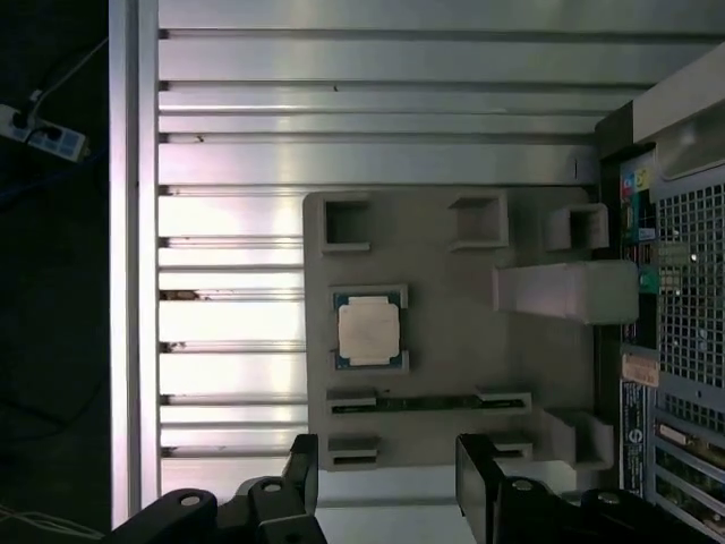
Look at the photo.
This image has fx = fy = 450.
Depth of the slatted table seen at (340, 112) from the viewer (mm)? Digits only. 342
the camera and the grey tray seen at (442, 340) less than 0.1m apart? no
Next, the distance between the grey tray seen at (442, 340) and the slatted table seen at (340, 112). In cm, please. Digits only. 18.9
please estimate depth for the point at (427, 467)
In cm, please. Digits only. 34.2
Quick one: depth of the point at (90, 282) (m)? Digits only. 1.128
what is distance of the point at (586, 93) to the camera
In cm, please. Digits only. 34.6
